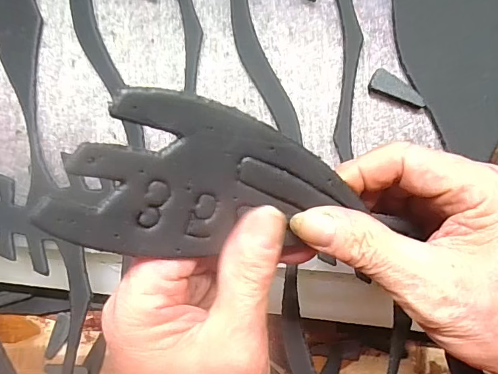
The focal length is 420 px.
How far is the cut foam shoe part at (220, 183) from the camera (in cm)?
16.3
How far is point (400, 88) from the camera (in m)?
0.29
